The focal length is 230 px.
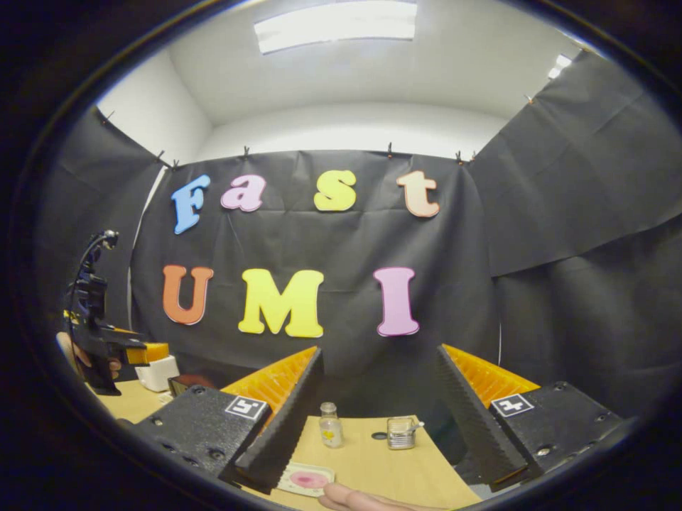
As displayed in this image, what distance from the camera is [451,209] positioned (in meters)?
0.991

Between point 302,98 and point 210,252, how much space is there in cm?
204.6

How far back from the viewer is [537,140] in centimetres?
53.0

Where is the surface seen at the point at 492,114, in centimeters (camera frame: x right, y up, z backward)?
(162.6, 187.3, -166.7)

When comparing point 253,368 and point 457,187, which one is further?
point 457,187

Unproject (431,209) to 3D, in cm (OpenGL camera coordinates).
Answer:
(42.4, 25.1, -100.5)

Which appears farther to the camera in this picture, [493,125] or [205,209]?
[493,125]

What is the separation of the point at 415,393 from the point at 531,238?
0.831 metres

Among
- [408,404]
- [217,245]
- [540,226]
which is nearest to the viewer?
[540,226]

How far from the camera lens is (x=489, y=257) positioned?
876mm

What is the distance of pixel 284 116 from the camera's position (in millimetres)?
1837

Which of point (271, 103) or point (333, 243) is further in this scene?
point (271, 103)

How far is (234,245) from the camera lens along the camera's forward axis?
0.987 meters

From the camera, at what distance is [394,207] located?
3.339 ft

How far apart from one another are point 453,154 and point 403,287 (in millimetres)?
1047

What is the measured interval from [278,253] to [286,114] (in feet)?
6.086

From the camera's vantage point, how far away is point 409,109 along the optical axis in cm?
176.4

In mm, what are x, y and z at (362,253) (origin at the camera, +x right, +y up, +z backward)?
(89, 8, -943)

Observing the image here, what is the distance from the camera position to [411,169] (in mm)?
1131

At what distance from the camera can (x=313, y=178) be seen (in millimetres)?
1111

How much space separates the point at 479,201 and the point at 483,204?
0.039 meters

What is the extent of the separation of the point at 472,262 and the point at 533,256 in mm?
308

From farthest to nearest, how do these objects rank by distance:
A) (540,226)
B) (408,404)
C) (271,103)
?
(271,103), (408,404), (540,226)
